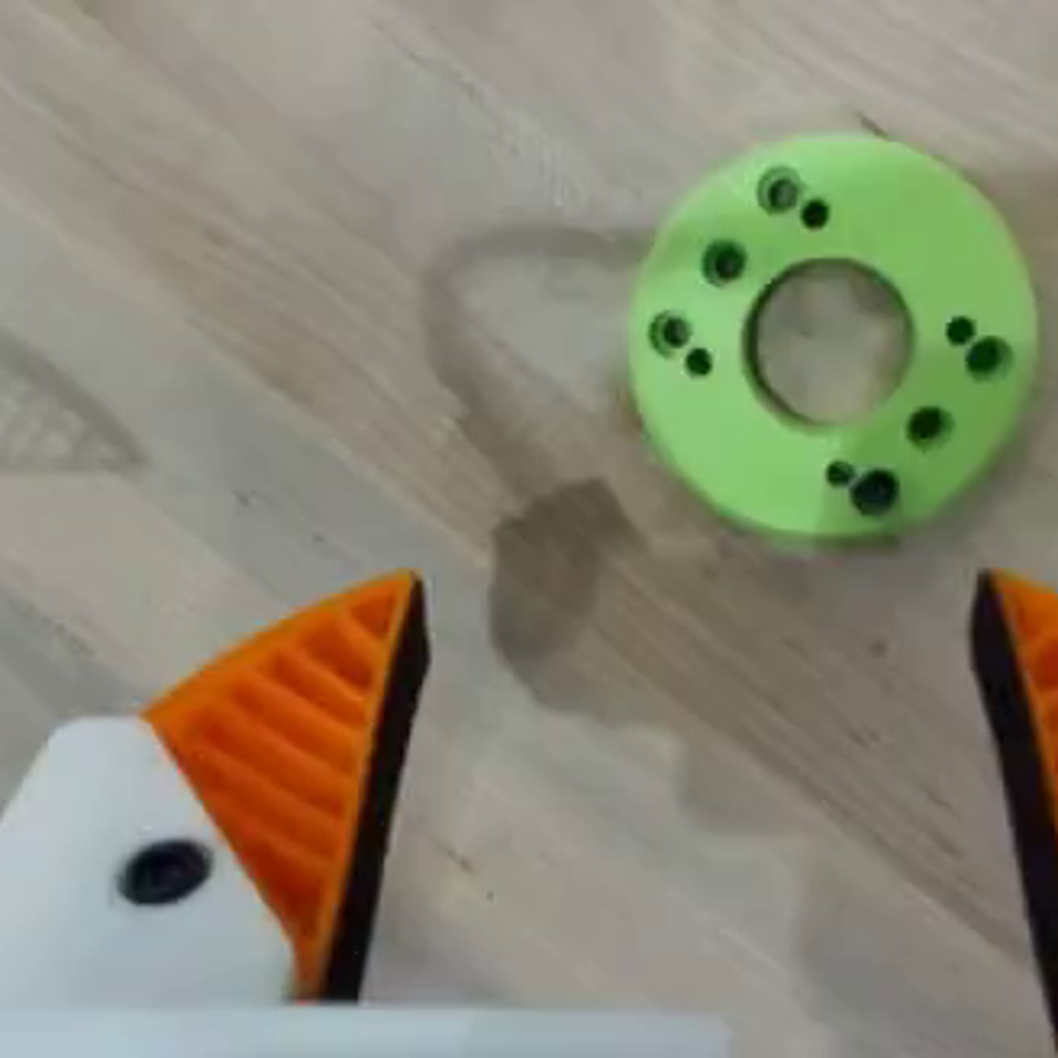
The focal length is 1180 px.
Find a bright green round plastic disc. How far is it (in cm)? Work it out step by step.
Position in the image: (830, 198)
Endpoints: (630, 337), (1033, 337)
Apparent span = 1033 - 630 = 403 px
Actual span ≈ 8.7 cm
Distance from the camera = focal length × actual span / apparent span = 1180 × 8.7 / 403 = 25.5 cm
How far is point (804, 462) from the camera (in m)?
0.263
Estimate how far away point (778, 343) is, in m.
0.277
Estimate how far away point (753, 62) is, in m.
0.265
